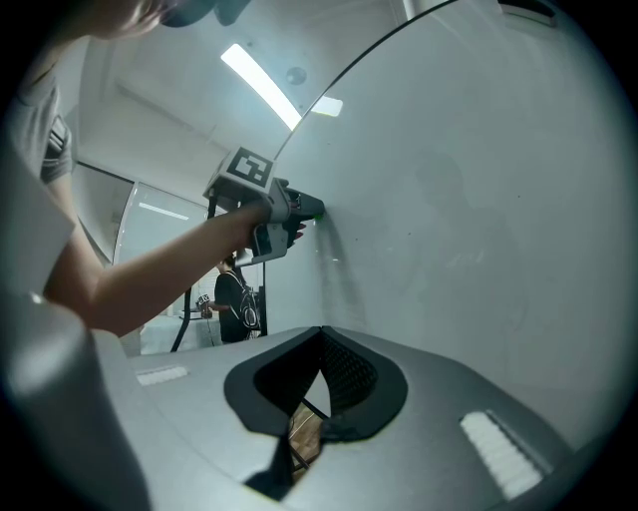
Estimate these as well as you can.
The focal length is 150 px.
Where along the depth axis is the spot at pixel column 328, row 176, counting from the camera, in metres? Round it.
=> Approximately 0.31 m
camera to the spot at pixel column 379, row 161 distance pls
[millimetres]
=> Approximately 207 mm
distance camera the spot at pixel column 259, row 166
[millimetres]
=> Approximately 179 mm
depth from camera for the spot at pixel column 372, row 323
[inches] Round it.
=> Approximately 8 in
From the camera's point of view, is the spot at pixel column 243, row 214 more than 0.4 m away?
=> No
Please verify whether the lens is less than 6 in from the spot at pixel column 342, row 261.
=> No
